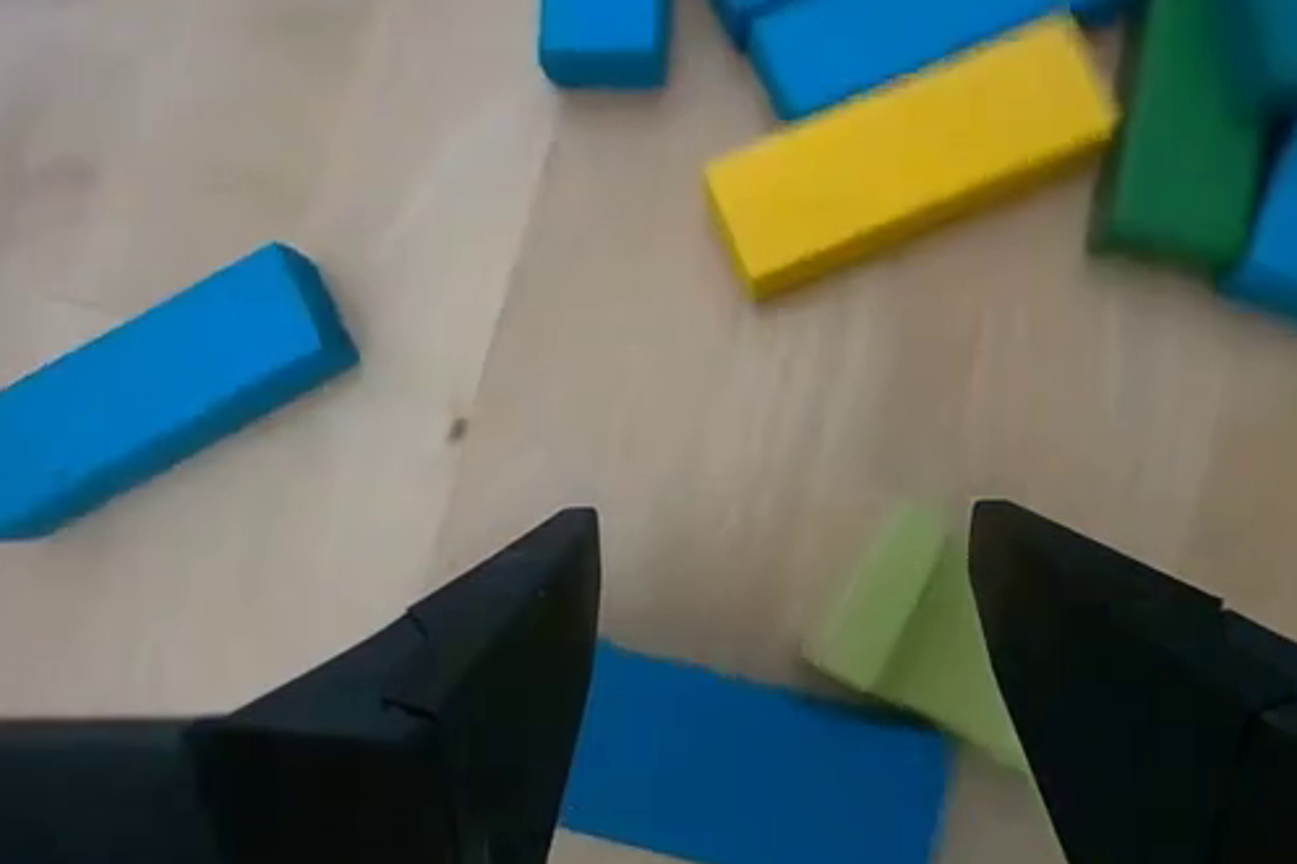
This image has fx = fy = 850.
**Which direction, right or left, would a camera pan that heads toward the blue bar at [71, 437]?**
left

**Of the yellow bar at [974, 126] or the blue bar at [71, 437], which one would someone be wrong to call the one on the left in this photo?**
the yellow bar

